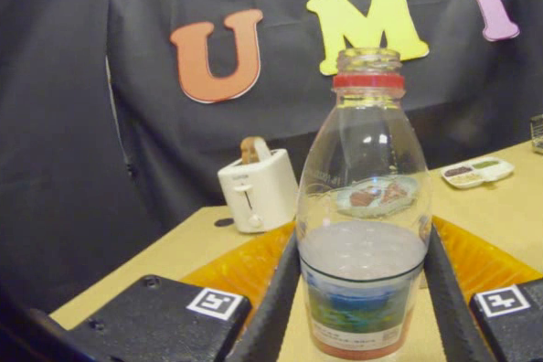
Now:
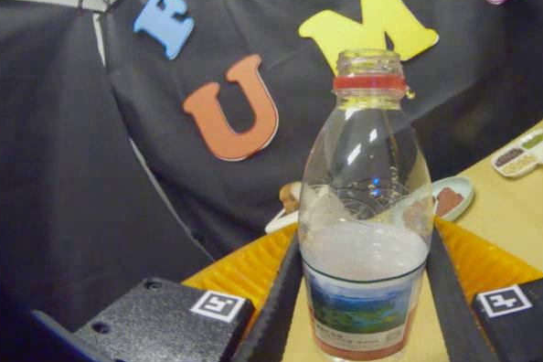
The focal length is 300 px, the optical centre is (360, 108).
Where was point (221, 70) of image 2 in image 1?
[221, 14]
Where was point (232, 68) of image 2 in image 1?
[233, 15]
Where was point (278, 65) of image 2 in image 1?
[276, 27]
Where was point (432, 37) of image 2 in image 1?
[423, 49]
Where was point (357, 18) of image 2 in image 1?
[363, 11]
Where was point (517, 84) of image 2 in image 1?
[481, 113]
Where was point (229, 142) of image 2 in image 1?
[203, 83]
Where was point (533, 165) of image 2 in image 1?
[479, 181]
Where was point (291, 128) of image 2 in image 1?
[266, 87]
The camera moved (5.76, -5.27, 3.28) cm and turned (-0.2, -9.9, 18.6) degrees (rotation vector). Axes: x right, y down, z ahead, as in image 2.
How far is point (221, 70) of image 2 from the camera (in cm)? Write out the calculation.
Match in image 1: (221, 14)
Lens distortion: too large to triangulate
Estimated depth: about 88.6 cm
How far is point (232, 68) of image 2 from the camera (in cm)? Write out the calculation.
Match in image 1: (233, 15)
Lens distortion: too large to triangulate
Estimated depth: about 88.2 cm
